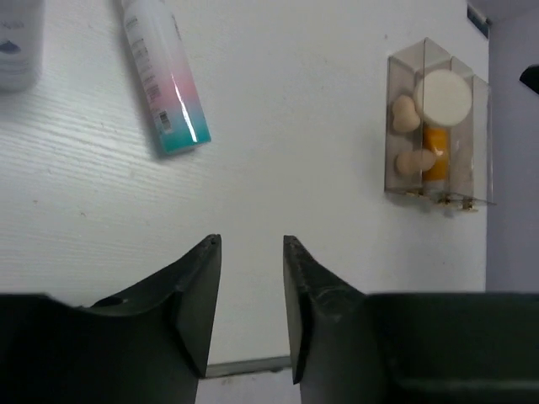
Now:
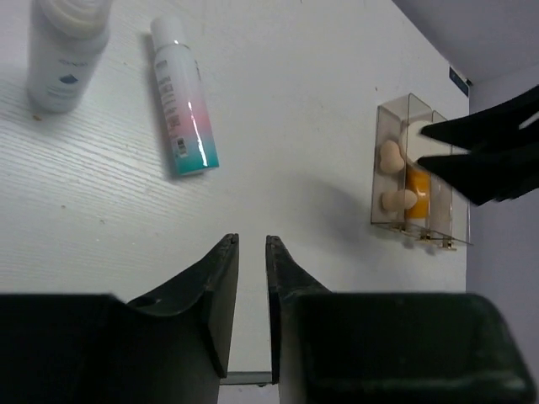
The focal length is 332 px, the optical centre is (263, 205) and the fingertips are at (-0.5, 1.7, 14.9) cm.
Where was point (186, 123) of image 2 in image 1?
[168, 93]
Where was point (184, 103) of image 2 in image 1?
[162, 70]
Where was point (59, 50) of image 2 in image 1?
out of view
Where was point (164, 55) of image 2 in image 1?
[134, 12]
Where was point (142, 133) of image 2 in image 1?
[119, 108]
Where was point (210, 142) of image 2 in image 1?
[198, 113]
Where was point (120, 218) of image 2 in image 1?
[103, 208]
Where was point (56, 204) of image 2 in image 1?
[26, 199]
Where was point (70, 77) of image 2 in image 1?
[8, 43]
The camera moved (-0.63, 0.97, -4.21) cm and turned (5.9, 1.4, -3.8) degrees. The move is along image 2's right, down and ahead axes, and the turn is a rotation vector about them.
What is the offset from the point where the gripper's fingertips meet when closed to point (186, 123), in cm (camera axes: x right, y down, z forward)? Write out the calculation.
Match in image 1: (168, 93)
Lens distortion: small
Without the rotation = (168, 93) rotated by (-5.9, -1.4, 3.8) degrees = (168, 123)
Disparity in x = 168 − 186 = -18 px
Pixels from centre = 168 − 263 = -95 px
Depth = (focal length × move right − pixels from centre × move ahead) / disparity = (332 × (-0.63) − (-95) × (-4.21)) / (-18) = (-209.16 − 399.95) / (-18) = -609.11 / (-18) = 33.8 cm
Right of the camera = (x − centre x) × depth / focal length = (186 − 263) × 33.8 / 332 = -7.8 cm
Down from the camera = (y − centre y) × depth / focal length = (123 − 205) × 33.8 / 332 = -8.3 cm
Offset = (right, down, depth) − fingertips = (-7.8, -8.3, 33.8) − (-0.5, 1.7, 14.9) = (-7.3, -10.0, 18.9) cm
Is that point where the fingertips would close? no
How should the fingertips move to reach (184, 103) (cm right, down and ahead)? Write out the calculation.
Match in image 1: (162, 70)
Lens distortion: small
Without the rotation = (162, 70) rotated by (-5.9, -1.4, 3.8) degrees = (165, 101)
Disparity in x = 165 − 184 = -19 px
Pixels from centre = 165 − 263 = -98 px
Depth = (focal length × move right − pixels from centre × move ahead) / disparity = (332 × (-0.63) − (-98) × (-4.21)) / (-19) = (-209.16 − 412.58) / (-19) = -621.74 / (-19) = 32.7 cm
Right of the camera = (x − centre x) × depth / focal length = (184 − 263) × 32.7 / 332 = -7.8 cm
Down from the camera = (y − centre y) × depth / focal length = (103 − 205) × 32.7 / 332 = -10.0 cm
Offset = (right, down, depth) − fingertips = (-7.8, -10.0, 32.7) − (-0.5, 1.7, 14.9) = (-7.3, -11.7, 17.8) cm
Is that point where the fingertips would close? no
